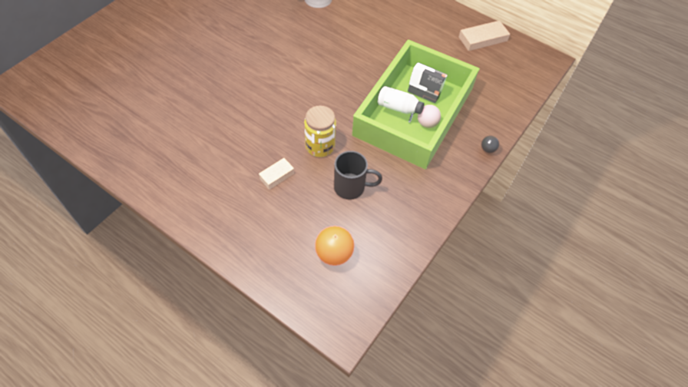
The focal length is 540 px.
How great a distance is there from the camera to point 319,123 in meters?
1.194

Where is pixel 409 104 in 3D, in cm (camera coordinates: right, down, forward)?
(15.7, -21.2, 128.2)

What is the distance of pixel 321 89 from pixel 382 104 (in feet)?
0.598

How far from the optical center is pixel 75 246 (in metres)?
1.979

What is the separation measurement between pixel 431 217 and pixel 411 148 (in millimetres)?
168

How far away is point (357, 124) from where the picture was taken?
4.188ft

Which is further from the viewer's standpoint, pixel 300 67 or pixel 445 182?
pixel 300 67

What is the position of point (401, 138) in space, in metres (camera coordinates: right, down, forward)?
(0.133, -0.126, 1.232)

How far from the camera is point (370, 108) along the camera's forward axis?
1316mm

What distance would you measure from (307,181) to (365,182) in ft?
0.450

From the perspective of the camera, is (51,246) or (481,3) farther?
(51,246)

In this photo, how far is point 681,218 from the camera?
2.144 meters

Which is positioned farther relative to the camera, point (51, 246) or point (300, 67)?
point (51, 246)

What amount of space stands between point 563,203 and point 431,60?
1.077 metres

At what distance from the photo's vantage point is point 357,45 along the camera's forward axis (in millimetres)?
1490

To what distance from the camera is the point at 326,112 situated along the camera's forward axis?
3.973 feet

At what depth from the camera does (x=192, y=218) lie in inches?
46.54
